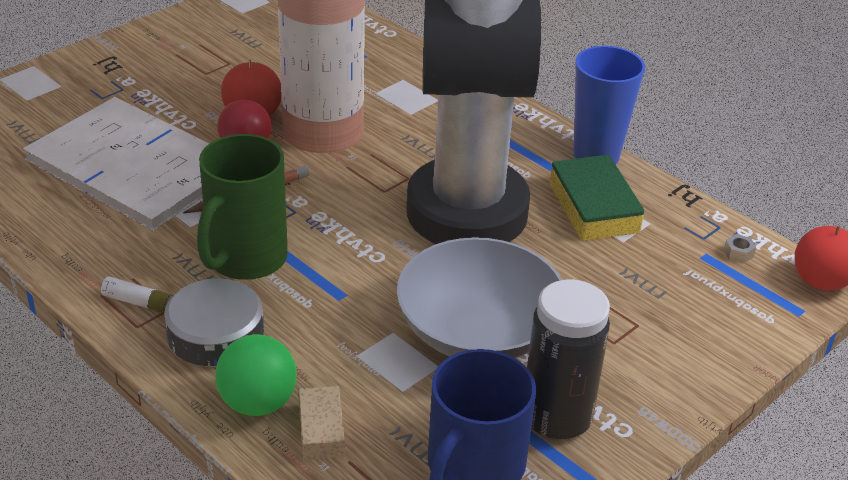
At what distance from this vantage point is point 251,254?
1.164 metres

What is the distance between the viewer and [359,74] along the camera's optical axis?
4.309ft

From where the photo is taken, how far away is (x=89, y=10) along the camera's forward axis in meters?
2.872

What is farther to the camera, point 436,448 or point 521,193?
point 521,193

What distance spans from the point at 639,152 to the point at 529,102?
1.121m

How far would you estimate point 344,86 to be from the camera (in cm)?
130.2

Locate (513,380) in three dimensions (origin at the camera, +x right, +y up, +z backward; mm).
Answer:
(71, -112, -1003)

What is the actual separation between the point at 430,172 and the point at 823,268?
1.275 feet

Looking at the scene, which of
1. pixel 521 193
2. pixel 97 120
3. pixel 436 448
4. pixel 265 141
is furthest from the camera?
pixel 97 120

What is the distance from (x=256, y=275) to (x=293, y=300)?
0.047 meters

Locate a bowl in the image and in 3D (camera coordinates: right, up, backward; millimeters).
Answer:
[474,295], at (47, -52, -1170)

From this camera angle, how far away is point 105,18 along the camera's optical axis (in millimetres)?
2846

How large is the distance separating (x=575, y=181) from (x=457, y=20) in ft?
0.818

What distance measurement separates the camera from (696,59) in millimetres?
2805

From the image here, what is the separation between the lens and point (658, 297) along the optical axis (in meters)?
1.185

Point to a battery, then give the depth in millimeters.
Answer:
(135,294), 1137 millimeters

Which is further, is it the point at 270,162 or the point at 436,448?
the point at 270,162

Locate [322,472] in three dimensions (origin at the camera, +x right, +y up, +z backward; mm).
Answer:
(-81, -186, -1005)

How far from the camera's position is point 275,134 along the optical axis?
1369mm
